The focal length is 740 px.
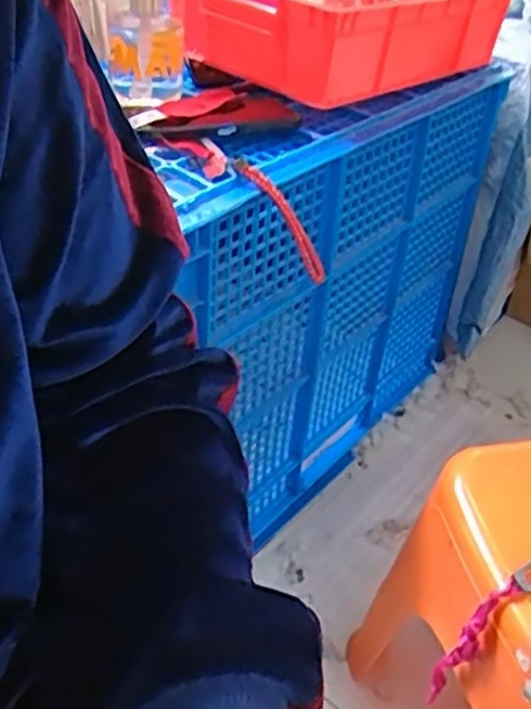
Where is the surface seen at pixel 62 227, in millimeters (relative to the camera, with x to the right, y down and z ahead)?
(-76, -48, 275)

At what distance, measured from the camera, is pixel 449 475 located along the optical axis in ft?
2.109

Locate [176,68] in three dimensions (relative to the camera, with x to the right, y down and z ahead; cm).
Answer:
(-9.0, -28.8, 72.5)

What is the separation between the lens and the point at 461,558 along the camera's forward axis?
0.611 metres

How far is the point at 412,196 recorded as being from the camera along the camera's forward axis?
82.7 cm

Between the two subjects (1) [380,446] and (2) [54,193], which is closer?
(2) [54,193]

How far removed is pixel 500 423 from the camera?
1.157m

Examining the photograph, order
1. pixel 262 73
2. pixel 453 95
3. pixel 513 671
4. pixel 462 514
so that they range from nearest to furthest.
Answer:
pixel 513 671, pixel 462 514, pixel 262 73, pixel 453 95

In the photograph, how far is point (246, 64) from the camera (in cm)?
73.0

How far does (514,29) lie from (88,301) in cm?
97.5

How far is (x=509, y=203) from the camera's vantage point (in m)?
0.971

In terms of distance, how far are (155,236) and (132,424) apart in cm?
8.5

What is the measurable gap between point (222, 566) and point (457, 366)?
0.969 metres

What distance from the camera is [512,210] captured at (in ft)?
3.192

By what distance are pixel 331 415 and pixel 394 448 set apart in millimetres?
151

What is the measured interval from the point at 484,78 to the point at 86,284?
0.720 m

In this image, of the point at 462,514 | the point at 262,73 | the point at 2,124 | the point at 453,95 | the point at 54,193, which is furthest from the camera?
the point at 453,95

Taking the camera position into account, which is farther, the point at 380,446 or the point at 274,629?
the point at 380,446

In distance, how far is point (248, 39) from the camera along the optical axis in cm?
71.2

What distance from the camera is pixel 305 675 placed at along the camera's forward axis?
27.7cm

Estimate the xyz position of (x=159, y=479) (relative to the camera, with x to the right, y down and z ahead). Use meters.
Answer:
(-0.044, 0.051, 0.310)

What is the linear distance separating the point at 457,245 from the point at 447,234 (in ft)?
0.105
